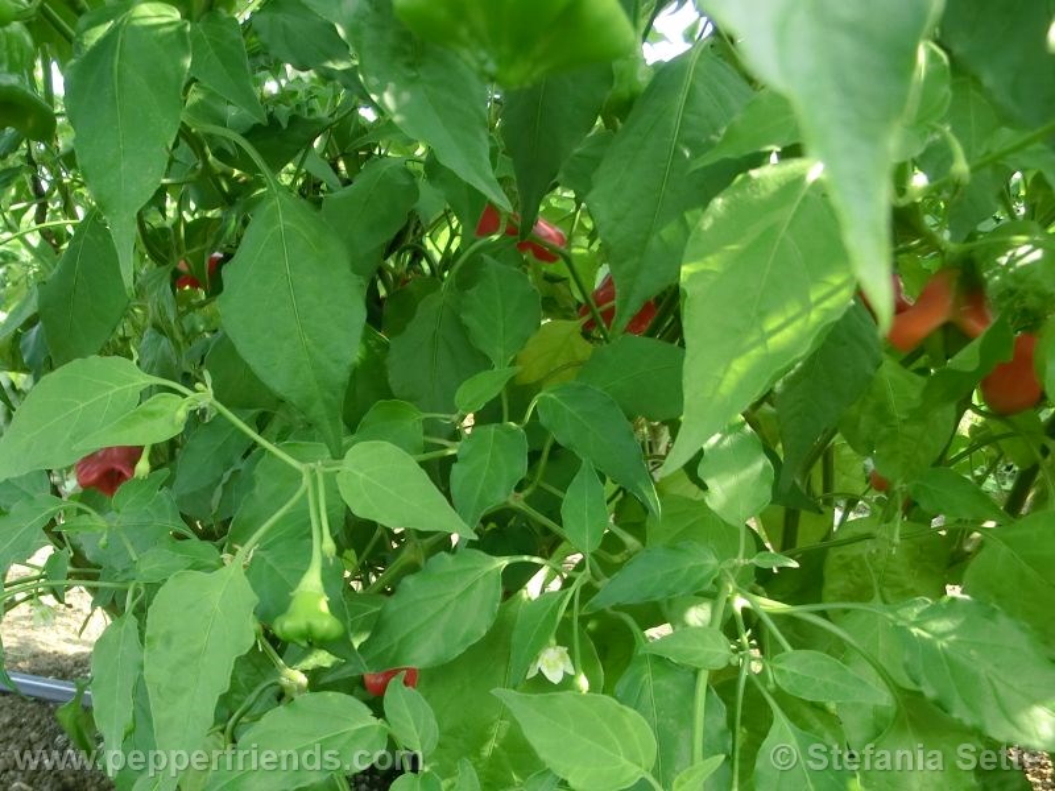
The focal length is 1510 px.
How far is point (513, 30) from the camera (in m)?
0.431
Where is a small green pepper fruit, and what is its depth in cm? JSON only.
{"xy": [307, 620], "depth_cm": 51.5}
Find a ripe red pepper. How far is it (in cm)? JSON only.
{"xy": [513, 230], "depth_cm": 74.4}
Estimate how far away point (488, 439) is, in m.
0.579
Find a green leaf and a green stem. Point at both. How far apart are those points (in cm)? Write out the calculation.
Green leaf: at (756, 293), depth ≈ 42.4 cm
Green stem: at (271, 524), depth ≈ 51.3 cm
Gap in the image plane ≈ 16.8 cm
Depth gap = 51.3 - 42.4 = 8.9 cm
Total distance = sqrt(gap in the image plane^2 + depth gap^2) = sqrt(16.8^2 + 8.9^2) = 19.0 cm
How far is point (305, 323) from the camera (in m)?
0.550
